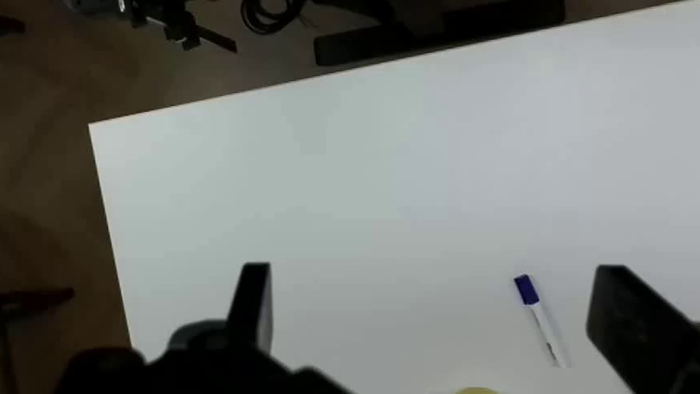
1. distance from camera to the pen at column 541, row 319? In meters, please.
0.785 m
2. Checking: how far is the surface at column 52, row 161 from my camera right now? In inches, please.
74.7 in
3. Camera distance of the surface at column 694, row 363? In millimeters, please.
108 mm
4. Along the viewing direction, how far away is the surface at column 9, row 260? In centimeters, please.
196.9 cm
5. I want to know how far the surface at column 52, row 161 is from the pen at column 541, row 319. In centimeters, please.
167.5 cm
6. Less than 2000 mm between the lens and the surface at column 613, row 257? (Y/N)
Y
